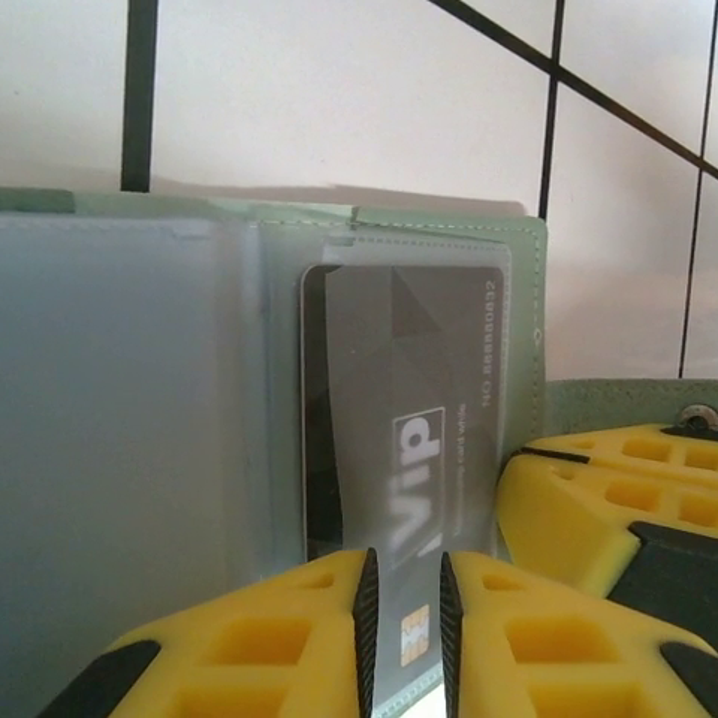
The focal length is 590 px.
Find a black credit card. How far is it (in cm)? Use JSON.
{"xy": [404, 376], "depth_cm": 11.2}
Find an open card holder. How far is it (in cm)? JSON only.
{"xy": [527, 346], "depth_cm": 14.1}
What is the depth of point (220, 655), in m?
0.067
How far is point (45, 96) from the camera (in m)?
0.073
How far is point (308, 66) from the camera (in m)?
0.099
